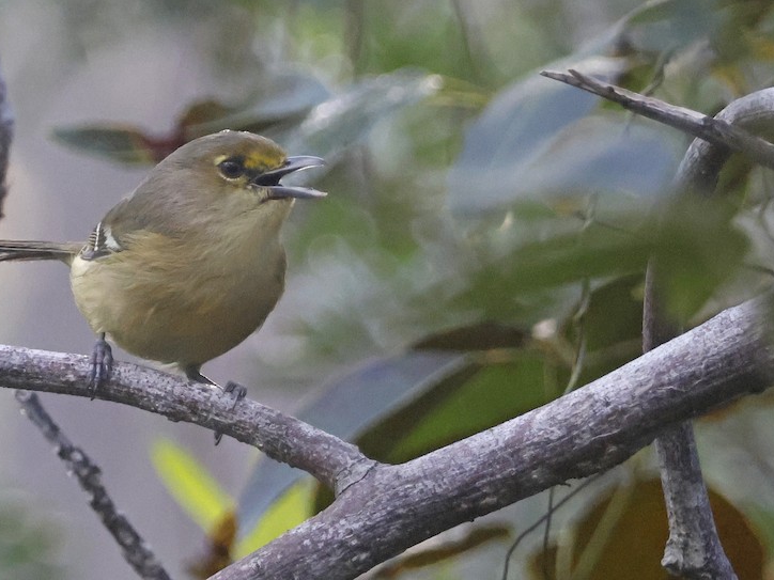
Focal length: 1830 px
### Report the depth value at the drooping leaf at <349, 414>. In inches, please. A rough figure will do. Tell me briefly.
The drooping leaf at <349, 414> sits about 16 in away.

